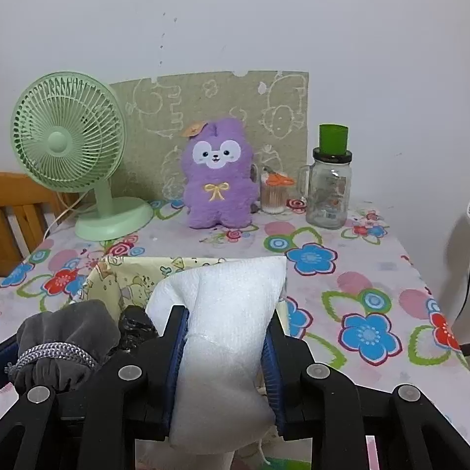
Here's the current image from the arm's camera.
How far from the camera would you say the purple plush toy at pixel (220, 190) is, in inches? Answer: about 21 in
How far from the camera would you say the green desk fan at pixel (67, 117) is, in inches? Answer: about 16 in
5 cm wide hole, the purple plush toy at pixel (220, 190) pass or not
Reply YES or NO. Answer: NO
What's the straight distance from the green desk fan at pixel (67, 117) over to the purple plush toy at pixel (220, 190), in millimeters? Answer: about 292 mm
